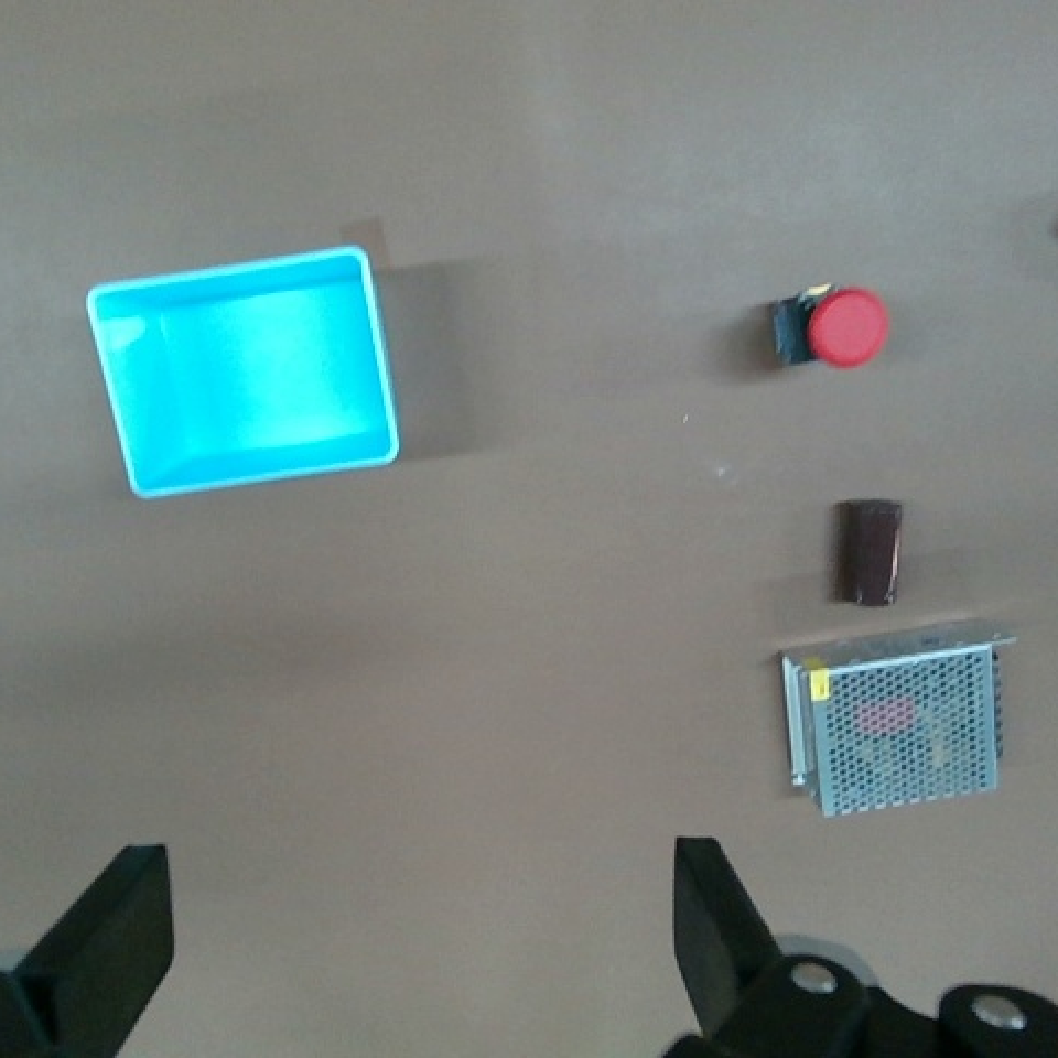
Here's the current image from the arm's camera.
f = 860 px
Could a parallel gripper set to 2 centimeters close around the red button? (yes/no)
Answer: no
